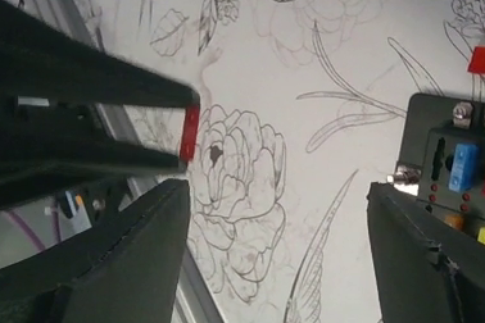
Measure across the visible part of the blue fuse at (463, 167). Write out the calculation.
Actual span ≈ 1.9 cm
Edges: (459, 191), (468, 144)
Span in pixels = √((468 - 459)² + (191 - 144)²) = 48 px
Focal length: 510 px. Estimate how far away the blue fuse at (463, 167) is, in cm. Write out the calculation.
Depth = focal length · actual span / span in pixels = 510 · 1.9 / 48 = 20.2 cm
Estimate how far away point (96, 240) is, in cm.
9.5
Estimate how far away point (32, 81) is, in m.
0.154
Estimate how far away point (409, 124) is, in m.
0.250
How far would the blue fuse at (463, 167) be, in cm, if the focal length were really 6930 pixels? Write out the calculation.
Depth = focal length · actual span / span in pixels = 6930 · 1.9 / 48 = 274.3 cm
